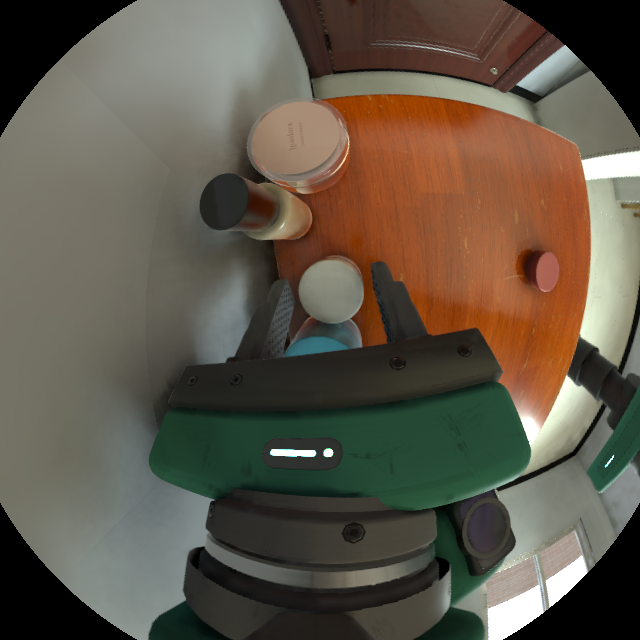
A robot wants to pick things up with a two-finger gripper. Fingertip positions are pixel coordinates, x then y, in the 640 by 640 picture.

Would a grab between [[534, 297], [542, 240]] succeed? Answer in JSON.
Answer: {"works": true}

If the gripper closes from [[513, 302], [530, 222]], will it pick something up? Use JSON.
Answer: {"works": false, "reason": "slips"}

